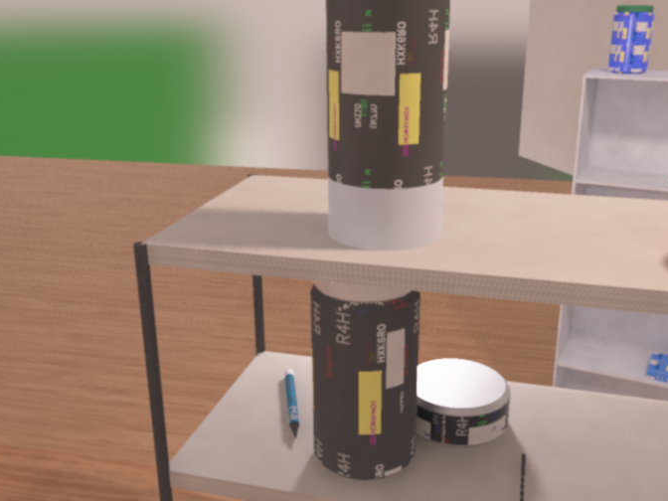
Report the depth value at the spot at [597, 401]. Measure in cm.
About 62.6 cm
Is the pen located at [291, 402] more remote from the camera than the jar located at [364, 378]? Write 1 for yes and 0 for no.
1
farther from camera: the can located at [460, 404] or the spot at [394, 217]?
The can located at [460, 404]
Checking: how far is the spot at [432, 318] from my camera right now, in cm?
About 284.9 cm
